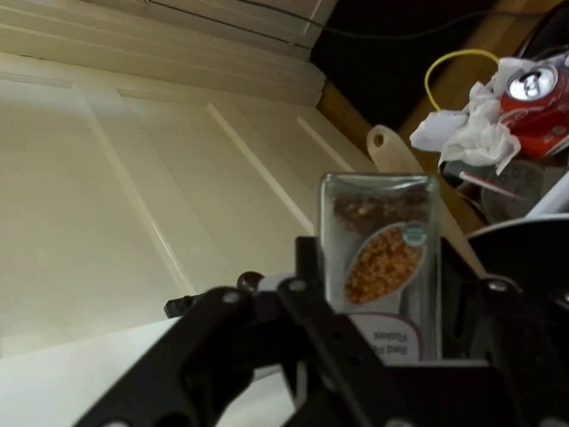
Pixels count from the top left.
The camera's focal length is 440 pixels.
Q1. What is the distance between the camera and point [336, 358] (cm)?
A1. Somewhere near 8.8 cm.

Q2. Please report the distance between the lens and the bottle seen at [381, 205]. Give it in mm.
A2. Depth: 142 mm.

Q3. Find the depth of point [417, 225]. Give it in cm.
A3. Close to 14.0 cm.

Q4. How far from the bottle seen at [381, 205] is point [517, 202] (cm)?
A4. About 49.7 cm, straight-line.

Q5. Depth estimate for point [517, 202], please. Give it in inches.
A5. Somewhere near 22.1 in.

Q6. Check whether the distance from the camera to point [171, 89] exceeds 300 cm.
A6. no

